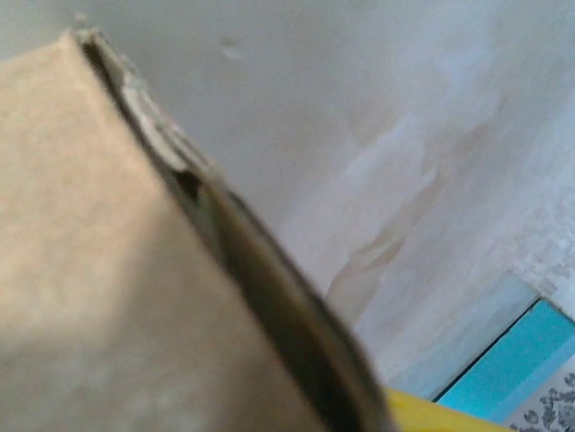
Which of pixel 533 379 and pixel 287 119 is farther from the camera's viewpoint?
pixel 533 379

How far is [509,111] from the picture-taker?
111 millimetres

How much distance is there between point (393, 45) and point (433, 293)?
0.112m

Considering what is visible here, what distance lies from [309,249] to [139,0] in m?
0.062

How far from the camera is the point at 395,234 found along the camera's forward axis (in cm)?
11.7

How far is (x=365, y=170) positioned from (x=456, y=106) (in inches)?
1.01

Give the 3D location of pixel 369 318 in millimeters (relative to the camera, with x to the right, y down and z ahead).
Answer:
(27, 34, 144)

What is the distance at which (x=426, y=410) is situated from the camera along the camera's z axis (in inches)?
2.88

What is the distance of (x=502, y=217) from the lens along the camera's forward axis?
0.155 metres

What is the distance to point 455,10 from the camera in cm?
7.8

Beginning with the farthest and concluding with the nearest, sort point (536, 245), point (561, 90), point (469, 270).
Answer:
1. point (536, 245)
2. point (469, 270)
3. point (561, 90)

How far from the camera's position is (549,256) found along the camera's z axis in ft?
0.756

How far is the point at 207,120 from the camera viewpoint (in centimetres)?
6.3

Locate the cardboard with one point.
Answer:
[101, 298]

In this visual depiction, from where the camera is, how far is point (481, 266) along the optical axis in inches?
6.89

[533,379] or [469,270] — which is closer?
[469,270]

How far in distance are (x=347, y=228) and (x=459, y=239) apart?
0.202 ft

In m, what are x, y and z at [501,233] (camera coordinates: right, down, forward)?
(0.081, 0.007, 0.164)
